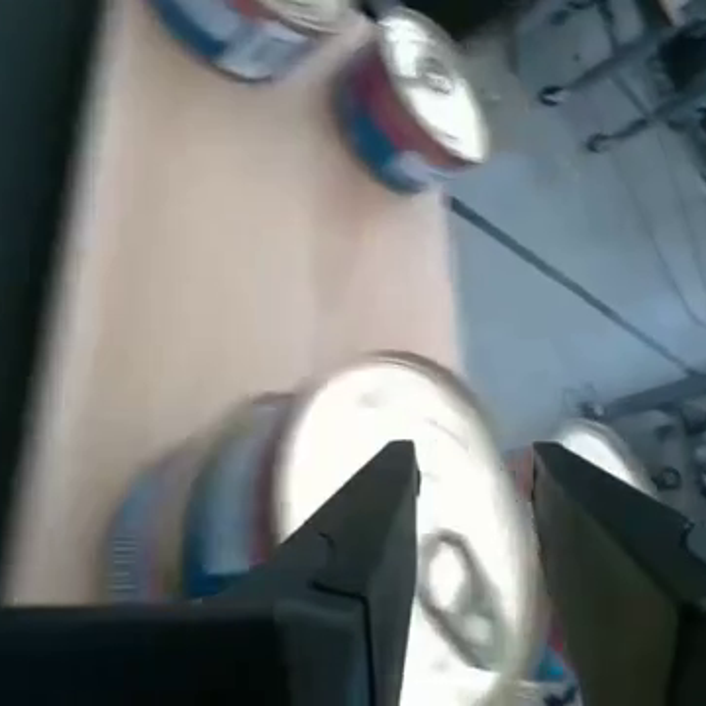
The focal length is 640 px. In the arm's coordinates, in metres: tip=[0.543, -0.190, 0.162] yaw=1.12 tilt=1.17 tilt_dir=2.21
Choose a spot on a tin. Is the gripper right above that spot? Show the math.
Tin: pixel (412, 120)
Where the gripper would land: (72, 607)
Gap right in the picture ~ 0.056 m
Gap up in the picture ~ 0.214 m
Picture right, in the arm's axes = (cos(yaw), sin(yaw)) = (cos(1.12), sin(1.12)) = (0.436, 0.900)
Picture up, in the arm's axes = (-sin(yaw), cos(yaw)) = (-0.900, 0.436)
Move = gap right * picture right + gap up * picture up = 0.056 * (0.436, 0.900) + 0.214 * (-0.900, 0.436) = (-0.168, 0.144) m
Target = tip + move = (0.543, -0.190) + (-0.168, 0.144) = (0.375, -0.046) m
Length of the move = sqrt((-0.168)**2 + 0.144**2) = 0.221 m
Lined up (within 0.02 m)? 0.221 >= 0.02, so no
